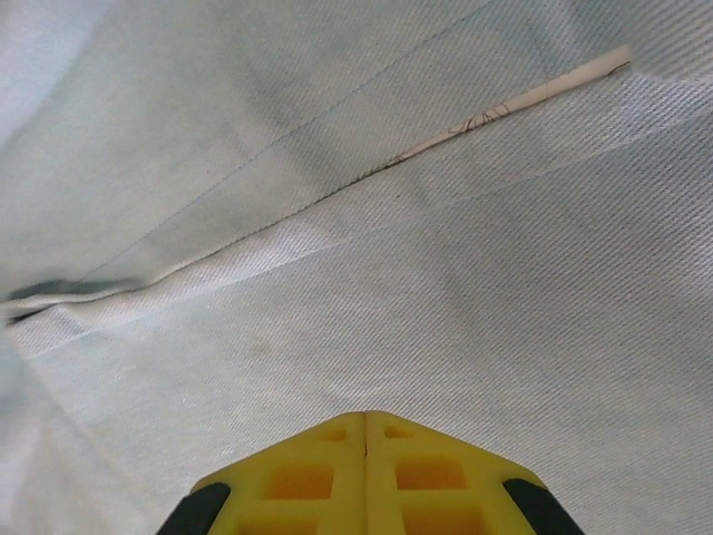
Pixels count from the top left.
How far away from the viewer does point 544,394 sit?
5.7 inches.
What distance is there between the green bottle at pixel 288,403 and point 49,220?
No green bottle in this image.
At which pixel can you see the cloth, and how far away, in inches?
334,278, 6.1 inches
